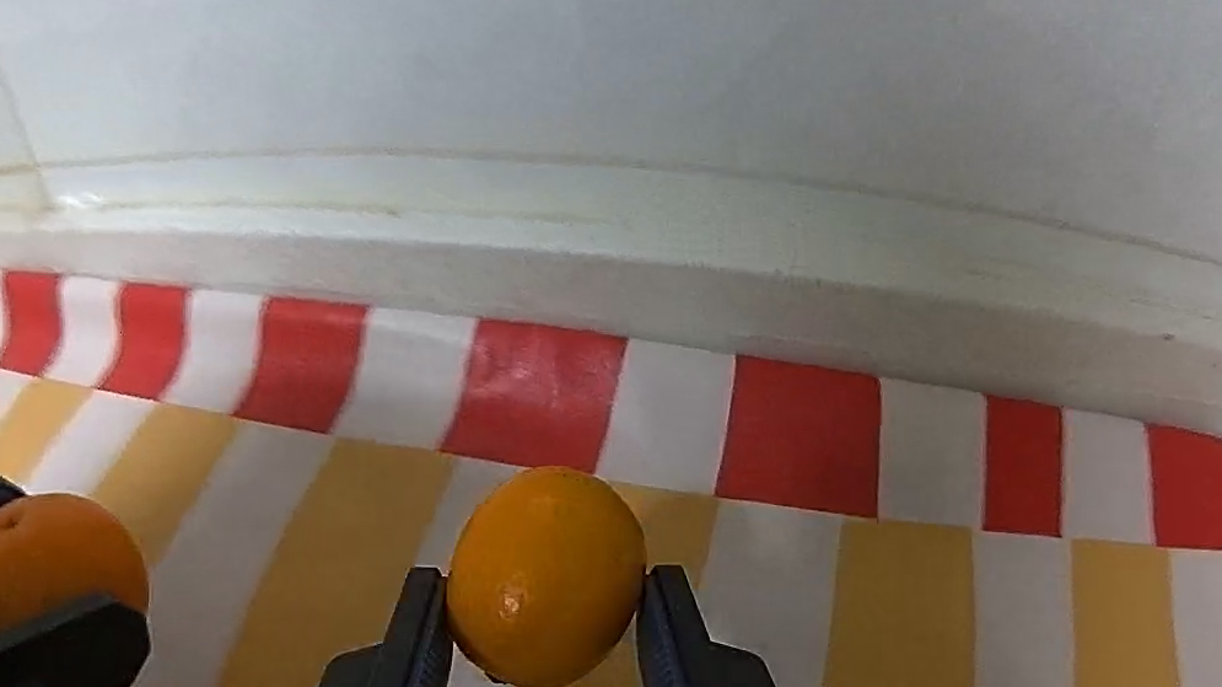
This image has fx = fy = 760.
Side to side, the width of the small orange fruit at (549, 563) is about 29 millimeters.
